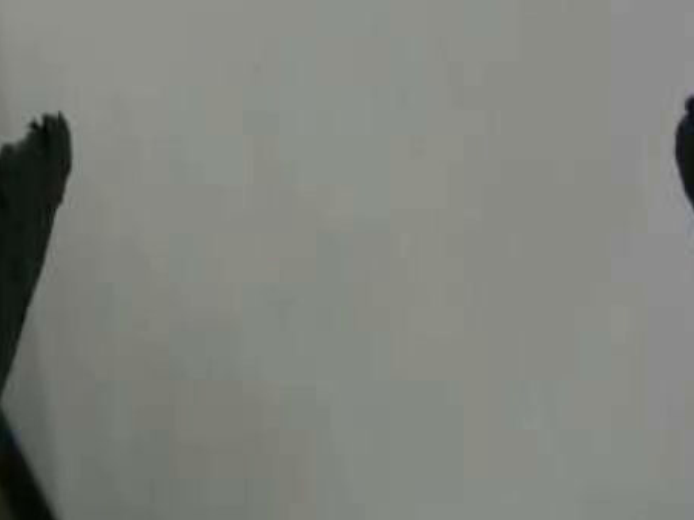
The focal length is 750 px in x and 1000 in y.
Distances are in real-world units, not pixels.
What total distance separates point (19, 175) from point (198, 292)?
26.5 cm

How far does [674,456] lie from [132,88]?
0.278 meters

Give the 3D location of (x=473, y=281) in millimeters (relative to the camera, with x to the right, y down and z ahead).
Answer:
(40, 5, 237)

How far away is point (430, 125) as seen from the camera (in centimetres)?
23.5

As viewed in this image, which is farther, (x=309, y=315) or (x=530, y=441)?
(x=309, y=315)

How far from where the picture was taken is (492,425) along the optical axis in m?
0.246

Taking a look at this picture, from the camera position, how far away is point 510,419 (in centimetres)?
23.9

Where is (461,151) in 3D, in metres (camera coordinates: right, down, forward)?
(0.035, -0.025, 0.229)

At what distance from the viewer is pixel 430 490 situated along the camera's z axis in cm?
27.3

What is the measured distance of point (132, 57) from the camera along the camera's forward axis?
1.198 feet

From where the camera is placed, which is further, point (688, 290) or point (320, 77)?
point (320, 77)

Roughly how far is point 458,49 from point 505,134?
0.024 meters

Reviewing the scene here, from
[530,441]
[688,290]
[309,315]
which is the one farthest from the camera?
[309,315]

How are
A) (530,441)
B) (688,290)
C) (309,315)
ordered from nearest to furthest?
(688,290)
(530,441)
(309,315)

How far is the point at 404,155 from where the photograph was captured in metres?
0.246

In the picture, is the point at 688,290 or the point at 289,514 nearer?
the point at 688,290

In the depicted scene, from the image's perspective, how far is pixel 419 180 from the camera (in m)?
0.244

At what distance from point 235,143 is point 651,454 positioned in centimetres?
18.5

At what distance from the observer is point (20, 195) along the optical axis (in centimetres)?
10.4

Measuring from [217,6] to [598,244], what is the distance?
175 millimetres

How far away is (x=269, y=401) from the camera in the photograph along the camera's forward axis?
33.9 cm

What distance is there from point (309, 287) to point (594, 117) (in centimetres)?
13.7

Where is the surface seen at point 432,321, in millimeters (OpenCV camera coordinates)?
(29, 15, 255)
